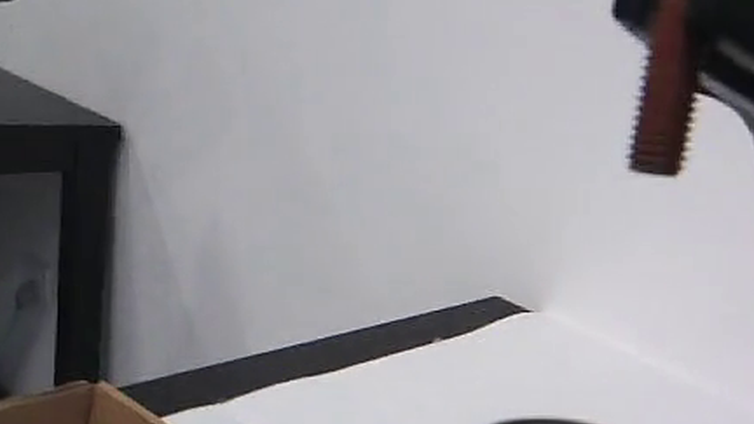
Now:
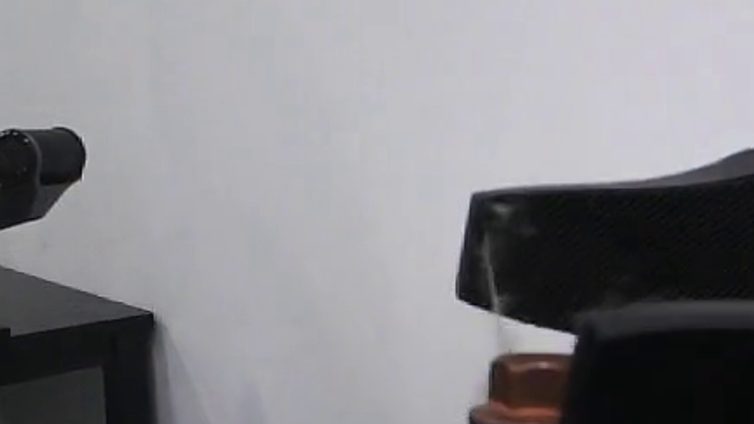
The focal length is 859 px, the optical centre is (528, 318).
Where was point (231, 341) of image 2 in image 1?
[199, 167]
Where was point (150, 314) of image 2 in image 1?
[118, 127]
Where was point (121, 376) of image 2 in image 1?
[79, 184]
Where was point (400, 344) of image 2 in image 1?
[377, 199]
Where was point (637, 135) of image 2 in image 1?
hidden
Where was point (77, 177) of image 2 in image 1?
out of view
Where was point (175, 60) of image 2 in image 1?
out of view
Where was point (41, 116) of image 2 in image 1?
out of view
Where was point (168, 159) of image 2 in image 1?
out of view
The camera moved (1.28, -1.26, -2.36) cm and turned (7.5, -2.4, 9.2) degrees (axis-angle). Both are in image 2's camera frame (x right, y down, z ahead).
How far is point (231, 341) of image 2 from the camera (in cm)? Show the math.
Same point in image 1: (199, 167)
Lens distortion: small
Corrected for the turn = (199, 167) rotated by (-7.5, 2.4, -9.2) degrees = (232, 332)
Disparity in y = 332 - 341 = -9 px, too small to triangulate
Estimated depth ≈ 128.2 cm
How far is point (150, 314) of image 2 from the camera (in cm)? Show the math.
Same point in image 1: (118, 127)
Lens distortion: small
Corrected for the turn = (118, 127) rotated by (-7.5, 2.4, -9.2) degrees = (152, 307)
Disparity in y = 307 - 314 = -7 px, too small to triangulate
Estimated depth ≈ 140.2 cm
